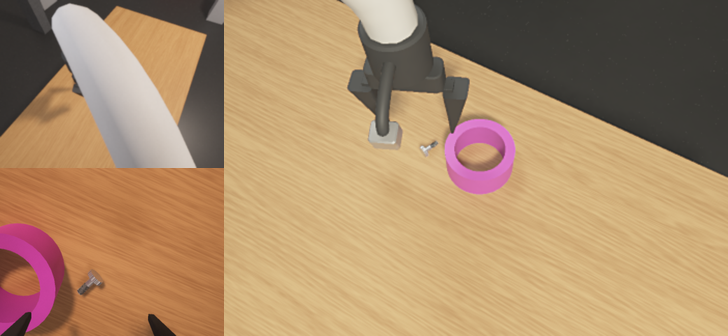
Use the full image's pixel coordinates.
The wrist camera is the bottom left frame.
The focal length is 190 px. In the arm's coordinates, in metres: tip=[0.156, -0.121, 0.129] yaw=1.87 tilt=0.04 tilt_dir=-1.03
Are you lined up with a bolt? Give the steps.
Bolt: pixel (92, 279)
Spot straight below the gripper: (92, 277)
Gap right in the image ≈ 0.000 m
Gap up in the image ≈ -0.002 m
Image right, in the arm's axes = (cos(yaw), sin(yaw)) = (cos(1.87), sin(1.87)) = (-0.295, 0.956)
Image up, in the arm's axes = (-sin(yaw), cos(yaw)) = (-0.956, -0.295)
Move = gap right · image right + gap up · image up = 0.000 · (-0.295, 0.956) + (-0.002) · (-0.956, -0.295) = (0.002, 0.001) m
New position = tip + move = (0.156, -0.121) + (0.002, 0.001) = (0.158, -0.120) m
Distance to move = √(0.002² + 0.001²) = 0.002 m
Lined up (within 0.02 m)? 0.002 < 0.02, so yes
